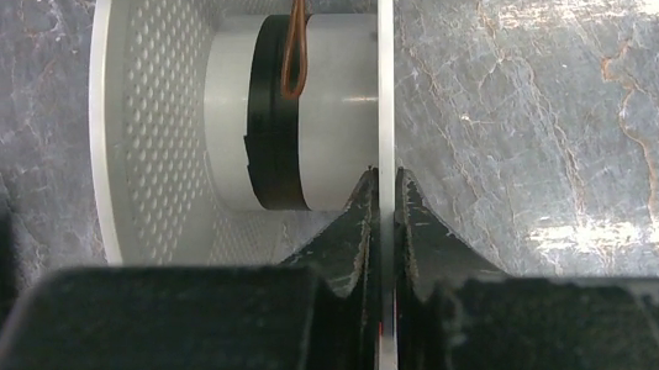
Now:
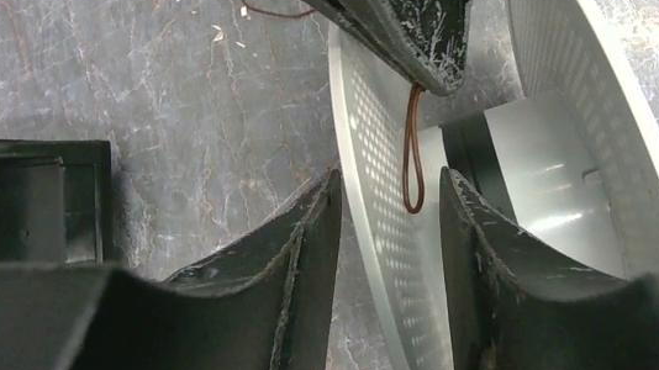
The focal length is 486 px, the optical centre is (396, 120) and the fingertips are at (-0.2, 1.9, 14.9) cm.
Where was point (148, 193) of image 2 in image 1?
[40, 233]
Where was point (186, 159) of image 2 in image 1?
[76, 199]
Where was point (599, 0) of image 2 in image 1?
[464, 38]
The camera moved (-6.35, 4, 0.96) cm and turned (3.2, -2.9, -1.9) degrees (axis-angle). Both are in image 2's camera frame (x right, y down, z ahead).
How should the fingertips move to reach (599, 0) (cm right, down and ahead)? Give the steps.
Match in image 1: (464, 38)
Lens distortion: small
With the camera's turn undone = (464, 38) rotated by (-3.2, 2.9, 1.9) degrees = (491, 68)
Shift in x = 491 - 599 = -108 px
Pixels from centre = 491 - 396 = 95 px
Depth = (focal length * move right - pixels from centre * move ahead) / shift = (486 * (-6.35) - 95 * 0.96) / (-108) = (-3086.1 - 91.2) / (-108) = -3177.3 / (-108) = 29.4 cm
Right of the camera = (x - centre x) * depth / focal length = (599 - 396) * 29.4 / 486 = 12.3 cm
Down from the camera = (y - centre y) * depth / focal length = (0 - 120) * 29.4 / 486 = -7.3 cm
Offset = (right, down, depth) - fingertips = (12.3, -7.3, 29.4) - (-0.2, 1.9, 14.9) = (12.5, -9.2, 14.5) cm
If I closed now, would that point be between the fingertips? no
